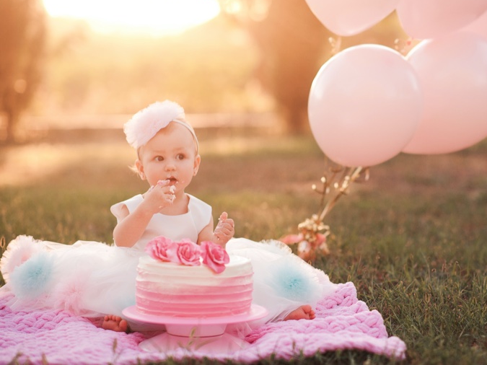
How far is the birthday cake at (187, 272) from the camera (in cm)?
202.5
